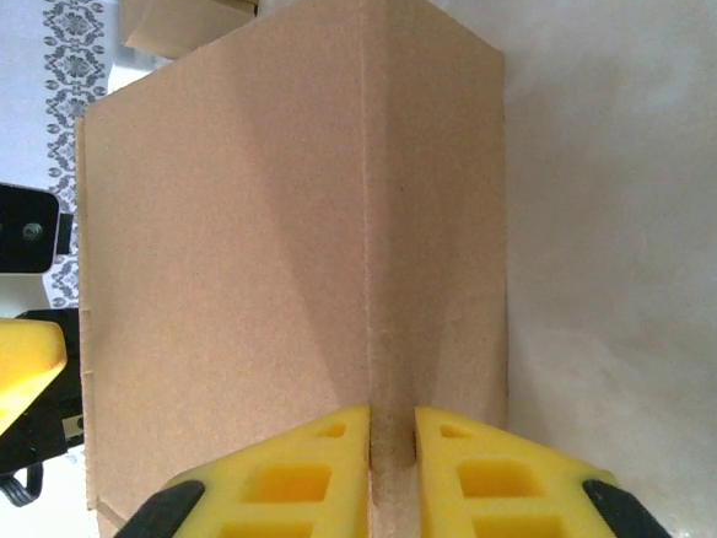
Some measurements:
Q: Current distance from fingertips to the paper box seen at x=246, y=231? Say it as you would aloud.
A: six centimetres
